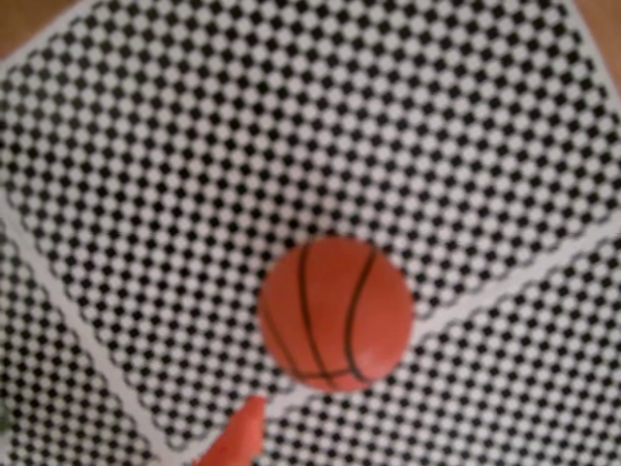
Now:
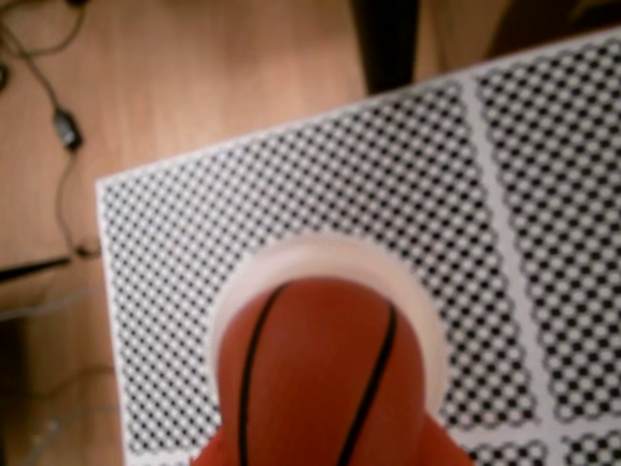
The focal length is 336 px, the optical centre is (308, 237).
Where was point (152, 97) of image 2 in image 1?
out of view
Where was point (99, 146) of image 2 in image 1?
out of view
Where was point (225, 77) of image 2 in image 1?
out of view
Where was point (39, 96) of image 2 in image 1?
out of view
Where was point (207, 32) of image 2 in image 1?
out of view
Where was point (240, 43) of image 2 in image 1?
out of view
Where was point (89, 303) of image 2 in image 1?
out of view
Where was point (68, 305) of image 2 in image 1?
out of view
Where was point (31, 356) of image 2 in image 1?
out of view
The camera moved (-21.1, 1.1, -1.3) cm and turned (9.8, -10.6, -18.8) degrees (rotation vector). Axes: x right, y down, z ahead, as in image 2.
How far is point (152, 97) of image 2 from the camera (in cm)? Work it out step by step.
In image 1: out of view, so can't triangulate
Depth by eye ≈ 82.1 cm
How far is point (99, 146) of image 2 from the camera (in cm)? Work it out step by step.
In image 1: out of view, so can't triangulate
Depth by eye ≈ 85.2 cm
